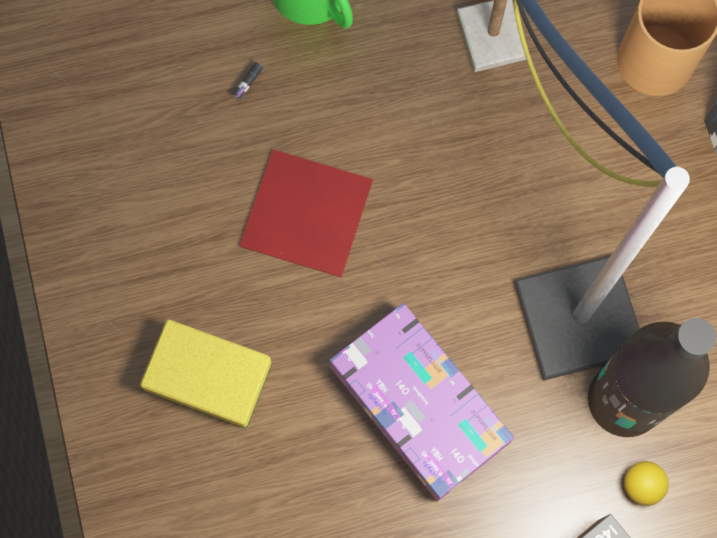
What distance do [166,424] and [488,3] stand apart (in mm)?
557

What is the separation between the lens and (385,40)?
1.501 m

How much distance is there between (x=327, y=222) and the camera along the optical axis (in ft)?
4.742

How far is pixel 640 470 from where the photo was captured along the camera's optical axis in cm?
134.7

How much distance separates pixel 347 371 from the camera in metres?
1.368

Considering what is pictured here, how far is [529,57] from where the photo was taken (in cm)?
135.6

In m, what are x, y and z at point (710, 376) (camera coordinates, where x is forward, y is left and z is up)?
(1.410, -0.354, -0.108)

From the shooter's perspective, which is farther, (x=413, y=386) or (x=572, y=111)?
(x=572, y=111)

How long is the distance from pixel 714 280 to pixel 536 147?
0.228 meters

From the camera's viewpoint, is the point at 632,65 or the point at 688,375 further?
the point at 632,65

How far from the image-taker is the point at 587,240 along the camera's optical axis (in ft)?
4.742

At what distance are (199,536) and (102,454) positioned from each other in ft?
0.413

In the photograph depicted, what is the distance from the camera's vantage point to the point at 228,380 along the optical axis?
137.5cm

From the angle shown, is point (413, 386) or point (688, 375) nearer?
point (688, 375)

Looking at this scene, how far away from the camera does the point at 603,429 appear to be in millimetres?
1395

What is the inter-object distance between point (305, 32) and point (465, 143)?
210 mm

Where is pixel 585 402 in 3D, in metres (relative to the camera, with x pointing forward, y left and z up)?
(1.402, -0.226, -0.133)
